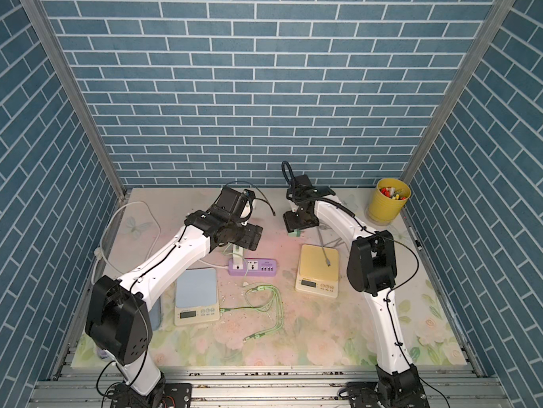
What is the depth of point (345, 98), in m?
0.955
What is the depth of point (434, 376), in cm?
82.0
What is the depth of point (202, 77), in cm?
90.8
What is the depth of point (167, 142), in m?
1.087
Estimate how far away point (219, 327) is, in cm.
87.7
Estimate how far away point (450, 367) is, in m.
0.824
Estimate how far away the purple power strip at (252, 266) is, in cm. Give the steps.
Physical size: about 16.5 cm
Opposite edges: (228, 266), (277, 266)
Apparent size = 277 - 228 = 49 px
Focal length: about 290 px
Distance = focal length * physical size / apparent size = 290 * 16.5 / 49 = 97.7 cm
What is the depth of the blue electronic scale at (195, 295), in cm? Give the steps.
Physical size: about 13.0 cm
Opposite edges: (174, 295), (216, 295)
Apparent size = 216 - 174 = 42 px
Distance = focal length * physical size / apparent size = 290 * 13.0 / 42 = 89.8 cm
